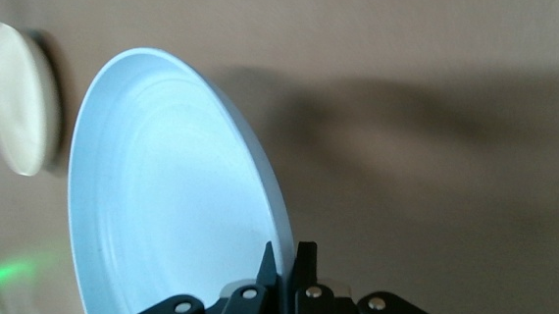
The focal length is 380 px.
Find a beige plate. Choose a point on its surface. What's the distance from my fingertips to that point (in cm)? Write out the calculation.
Where the fingertips would meet: pixel (291, 262), depth ≈ 16.4 cm
Beige plate: pixel (21, 98), depth ≈ 48.8 cm
Forward = object depth − fingertip depth = 48.8 − 16.4 = 32.4 cm
Right of the fingertips ≈ -37.3 cm
Down from the fingertips ≈ -9.3 cm
Straight-line distance = √(forward² + right² + down²) = √(32.4² + (-37.3)² + (-9.3)²) = 50.3 cm
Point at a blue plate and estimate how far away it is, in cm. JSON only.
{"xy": [167, 201], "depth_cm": 21.3}
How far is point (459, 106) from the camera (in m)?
0.186
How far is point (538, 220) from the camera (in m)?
0.171
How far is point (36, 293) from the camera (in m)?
0.624
